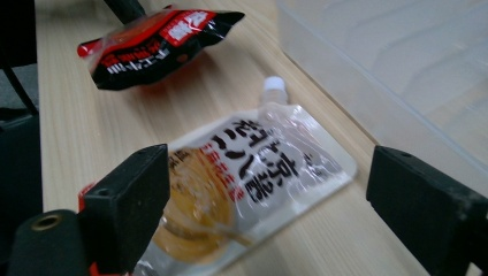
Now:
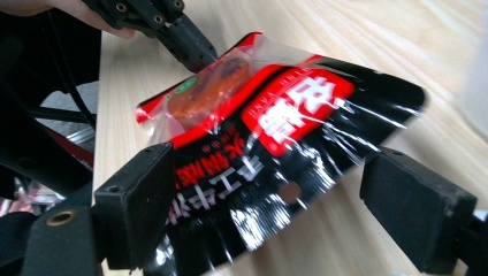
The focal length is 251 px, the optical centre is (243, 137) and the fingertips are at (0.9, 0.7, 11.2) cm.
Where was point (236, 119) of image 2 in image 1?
[156, 35]
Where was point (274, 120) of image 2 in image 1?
[176, 31]
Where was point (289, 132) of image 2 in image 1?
[184, 35]
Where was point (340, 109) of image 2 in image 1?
[209, 23]
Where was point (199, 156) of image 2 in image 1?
[133, 52]
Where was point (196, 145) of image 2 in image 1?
[130, 48]
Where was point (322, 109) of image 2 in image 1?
[201, 24]
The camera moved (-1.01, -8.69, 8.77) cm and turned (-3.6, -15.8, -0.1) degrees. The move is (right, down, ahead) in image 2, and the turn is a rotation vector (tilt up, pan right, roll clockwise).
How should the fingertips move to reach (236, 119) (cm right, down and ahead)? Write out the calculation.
In image 1: (156, 35)
Lens distortion: small
With the camera's turn undone = (156, 35) rotated by (3.6, 15.8, 0.1) degrees = (227, 22)
Shift in y = 22 − 119 = -97 px
Pixels from centre = 22 − 137 = -115 px
Depth = (focal length × move down − pixels from centre × move ahead) / shift = (251 × (-8.69) − (-115) × 8.77) / (-97) = (-2181.19 − (-1008.55)) / (-97) = -1172.64 / (-97) = 12.1 cm
Right of the camera = (x − centre x) × depth / focal length = (236 − 243) × 12.1 / 251 = -0.3 cm
Down from the camera = (y − centre y) × depth / focal length = (119 − 137) × 12.1 / 251 = -0.9 cm
From the fingertips = (right, down, depth) − fingertips = (-0.3, -0.9, 12.1) − (0.9, 0.7, 11.2) = (-1.2, -1.6, 0.9) cm
Between the fingers? maybe
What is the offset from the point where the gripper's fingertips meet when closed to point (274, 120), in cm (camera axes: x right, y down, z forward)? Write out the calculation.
In image 1: (176, 31)
Lens distortion: small
With the camera's turn undone = (176, 31) rotated by (3.6, 15.8, 0.1) degrees = (246, 16)
Shift in y = 16 − 120 = -104 px
Pixels from centre = 16 − 137 = -121 px
Depth = (focal length × move down − pixels from centre × move ahead) / shift = (251 × (-8.69) − (-121) × 8.77) / (-104) = (-2181.19 − (-1061.17)) / (-104) = -1120.02 / (-104) = 10.8 cm
Right of the camera = (x − centre x) × depth / focal length = (274 − 243) × 10.8 / 251 = 1.3 cm
Down from the camera = (y − centre y) × depth / focal length = (120 − 137) × 10.8 / 251 = -0.7 cm
From the fingertips = (right, down, depth) − fingertips = (1.3, -0.7, 10.8) − (0.9, 0.7, 11.2) = (0.4, -1.4, -0.4) cm
Between the fingers? maybe
